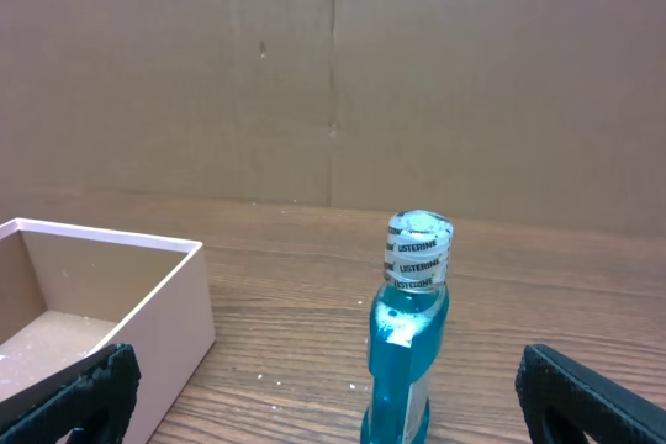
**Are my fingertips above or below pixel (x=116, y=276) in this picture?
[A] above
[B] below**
B

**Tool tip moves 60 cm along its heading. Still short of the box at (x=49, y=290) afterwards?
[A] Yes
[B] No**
B

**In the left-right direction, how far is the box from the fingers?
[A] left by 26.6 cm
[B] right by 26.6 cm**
A

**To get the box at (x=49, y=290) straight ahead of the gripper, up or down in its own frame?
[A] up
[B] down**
B

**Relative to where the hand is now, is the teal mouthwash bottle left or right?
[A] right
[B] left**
A

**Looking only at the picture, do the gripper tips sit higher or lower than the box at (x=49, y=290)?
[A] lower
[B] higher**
A

